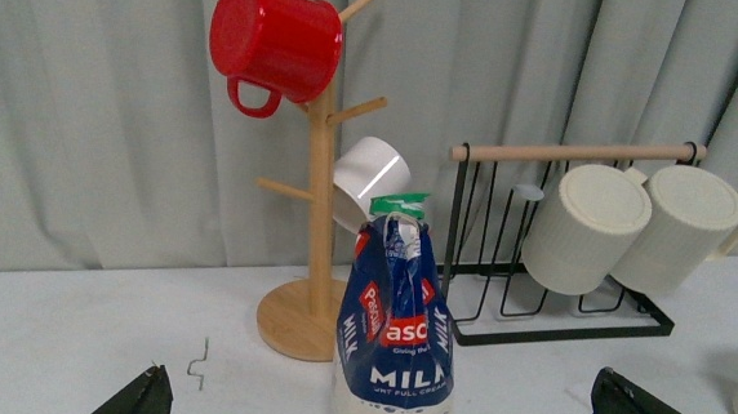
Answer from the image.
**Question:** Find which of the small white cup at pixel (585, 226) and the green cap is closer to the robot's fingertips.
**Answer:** green cap

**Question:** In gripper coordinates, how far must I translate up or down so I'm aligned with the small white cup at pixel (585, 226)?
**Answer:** down: 10.9 cm

